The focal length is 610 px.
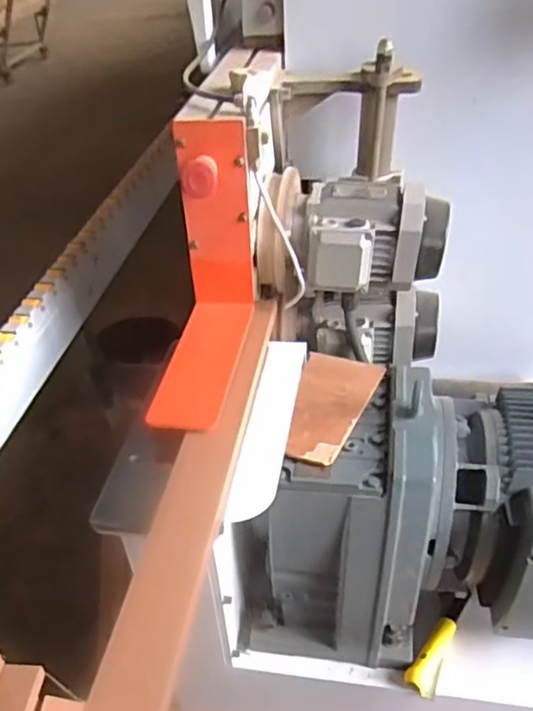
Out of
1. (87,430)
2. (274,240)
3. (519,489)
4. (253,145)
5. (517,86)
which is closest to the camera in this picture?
(519,489)

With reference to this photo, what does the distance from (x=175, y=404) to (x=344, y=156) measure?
0.528 m

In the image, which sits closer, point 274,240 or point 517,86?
point 274,240

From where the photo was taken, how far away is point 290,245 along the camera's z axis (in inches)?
33.23

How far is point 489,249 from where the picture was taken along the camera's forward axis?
1.168 meters

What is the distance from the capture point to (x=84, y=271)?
1.115 m

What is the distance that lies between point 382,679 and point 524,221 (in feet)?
2.577

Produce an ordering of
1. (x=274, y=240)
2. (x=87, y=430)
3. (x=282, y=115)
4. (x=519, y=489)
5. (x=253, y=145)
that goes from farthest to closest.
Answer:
(x=87, y=430) → (x=282, y=115) → (x=274, y=240) → (x=253, y=145) → (x=519, y=489)

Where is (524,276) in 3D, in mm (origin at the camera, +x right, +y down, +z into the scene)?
(451, -118, 1167)

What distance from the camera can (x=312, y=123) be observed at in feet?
3.352

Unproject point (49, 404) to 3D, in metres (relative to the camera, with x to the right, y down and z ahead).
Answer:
(-0.654, 0.161, 1.814)

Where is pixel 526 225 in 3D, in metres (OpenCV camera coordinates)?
(0.428, -0.193, 1.124)

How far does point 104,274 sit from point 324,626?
29.35 inches

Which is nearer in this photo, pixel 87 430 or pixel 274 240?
pixel 274 240

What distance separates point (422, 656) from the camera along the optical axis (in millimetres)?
727

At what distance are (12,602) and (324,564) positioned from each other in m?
1.166

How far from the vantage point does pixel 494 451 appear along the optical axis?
26.95 inches

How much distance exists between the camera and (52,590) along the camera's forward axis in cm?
160.5

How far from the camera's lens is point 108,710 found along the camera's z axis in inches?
15.24

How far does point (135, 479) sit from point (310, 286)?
1.148 ft

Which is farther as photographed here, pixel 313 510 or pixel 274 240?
pixel 274 240

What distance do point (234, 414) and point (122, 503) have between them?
0.511 ft

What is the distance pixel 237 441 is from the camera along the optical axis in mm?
642
